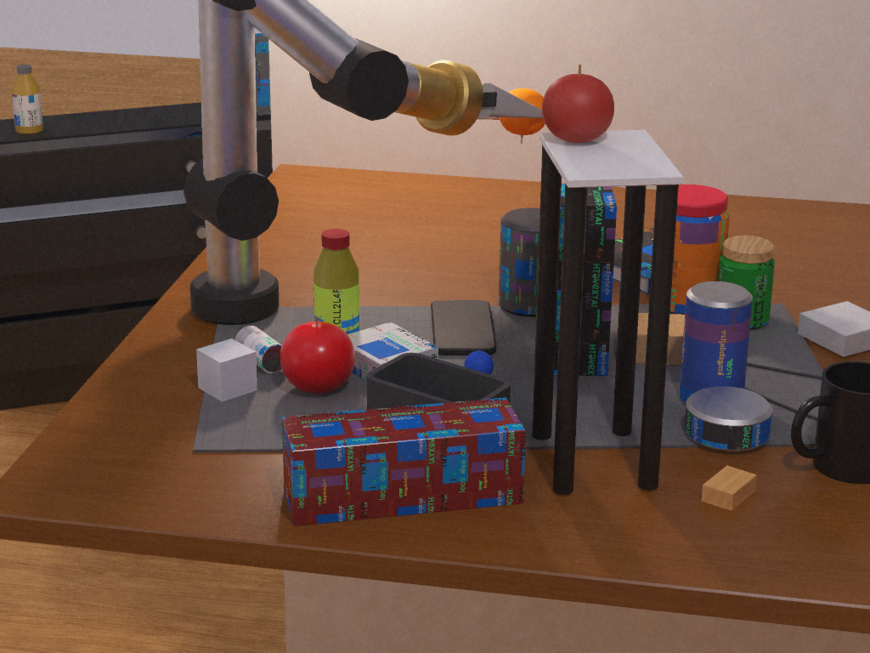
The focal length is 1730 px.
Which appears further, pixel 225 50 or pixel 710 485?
pixel 225 50

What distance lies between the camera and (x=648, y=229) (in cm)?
228.1

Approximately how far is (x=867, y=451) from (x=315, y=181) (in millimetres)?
1059

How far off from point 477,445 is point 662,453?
225 millimetres

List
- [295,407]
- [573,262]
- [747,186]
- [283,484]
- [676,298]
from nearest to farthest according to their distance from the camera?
[573,262]
[283,484]
[295,407]
[676,298]
[747,186]

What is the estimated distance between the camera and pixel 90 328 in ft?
12.123

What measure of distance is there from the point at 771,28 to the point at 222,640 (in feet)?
4.620

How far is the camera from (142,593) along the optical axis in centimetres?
311.0

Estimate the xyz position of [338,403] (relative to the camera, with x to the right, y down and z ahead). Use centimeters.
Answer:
(-9.9, 7.9, 178.0)

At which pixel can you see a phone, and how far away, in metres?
(462,326), 1.946 metres

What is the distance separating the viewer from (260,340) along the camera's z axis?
1.846 metres

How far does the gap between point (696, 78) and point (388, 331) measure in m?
0.718

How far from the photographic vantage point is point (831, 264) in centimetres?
216.7

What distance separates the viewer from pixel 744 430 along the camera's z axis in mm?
1674

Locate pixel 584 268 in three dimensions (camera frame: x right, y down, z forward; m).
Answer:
(0.156, -0.061, 1.799)

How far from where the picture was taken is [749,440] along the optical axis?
1.680 meters

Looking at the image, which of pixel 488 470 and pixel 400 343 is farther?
pixel 400 343

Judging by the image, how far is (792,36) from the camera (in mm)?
2314

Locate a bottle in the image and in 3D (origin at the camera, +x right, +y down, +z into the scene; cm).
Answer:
[336,282], at (-10.5, -4.7, 184.7)
